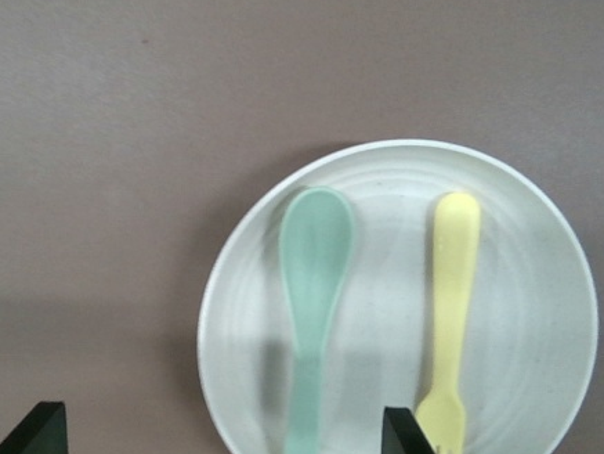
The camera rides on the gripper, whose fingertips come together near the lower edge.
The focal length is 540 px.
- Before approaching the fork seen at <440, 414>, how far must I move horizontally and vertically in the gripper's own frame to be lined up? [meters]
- right 0.11 m; down 0.05 m
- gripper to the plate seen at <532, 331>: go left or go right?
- right
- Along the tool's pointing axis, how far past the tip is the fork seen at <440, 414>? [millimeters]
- 120 mm
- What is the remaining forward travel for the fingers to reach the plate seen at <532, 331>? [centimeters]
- 12 cm
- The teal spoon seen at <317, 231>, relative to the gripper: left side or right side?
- right
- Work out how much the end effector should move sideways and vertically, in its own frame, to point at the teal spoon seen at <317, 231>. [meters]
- right 0.04 m; up 0.05 m
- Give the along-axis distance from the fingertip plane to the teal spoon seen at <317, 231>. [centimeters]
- 11 cm
